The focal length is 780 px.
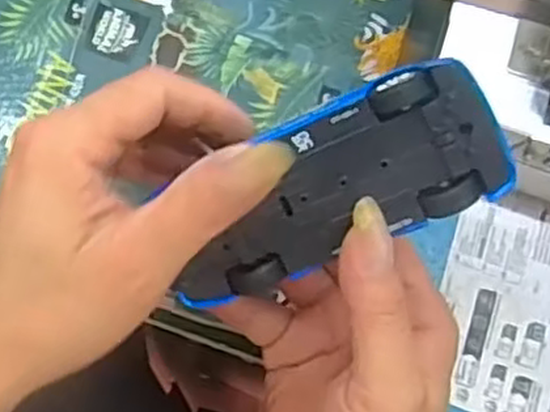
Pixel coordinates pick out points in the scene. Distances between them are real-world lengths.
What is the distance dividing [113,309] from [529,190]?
0.797ft

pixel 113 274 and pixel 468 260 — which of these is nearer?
pixel 113 274

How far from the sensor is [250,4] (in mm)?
408

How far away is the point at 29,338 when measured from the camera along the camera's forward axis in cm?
25.3

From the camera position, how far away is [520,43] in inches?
13.22

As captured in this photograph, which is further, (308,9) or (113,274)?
(308,9)

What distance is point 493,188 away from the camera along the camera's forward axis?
27.7cm

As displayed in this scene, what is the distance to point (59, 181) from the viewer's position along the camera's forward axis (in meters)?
0.25

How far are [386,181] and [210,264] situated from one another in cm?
7.2

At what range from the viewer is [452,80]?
0.27 meters

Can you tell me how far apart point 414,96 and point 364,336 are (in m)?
0.08

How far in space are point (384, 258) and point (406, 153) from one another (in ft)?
0.12

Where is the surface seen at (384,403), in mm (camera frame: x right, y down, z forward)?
(35, 65, 275)

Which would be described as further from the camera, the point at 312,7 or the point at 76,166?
the point at 312,7

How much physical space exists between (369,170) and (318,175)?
0.02 m

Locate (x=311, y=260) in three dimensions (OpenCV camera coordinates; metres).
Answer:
(0.012, 0.019, 0.288)

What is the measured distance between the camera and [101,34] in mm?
394

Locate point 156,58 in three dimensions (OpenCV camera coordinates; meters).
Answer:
(-0.062, -0.078, 0.398)

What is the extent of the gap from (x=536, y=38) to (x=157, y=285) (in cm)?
19.4

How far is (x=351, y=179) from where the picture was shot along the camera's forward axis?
0.28m

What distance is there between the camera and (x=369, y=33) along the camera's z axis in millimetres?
417
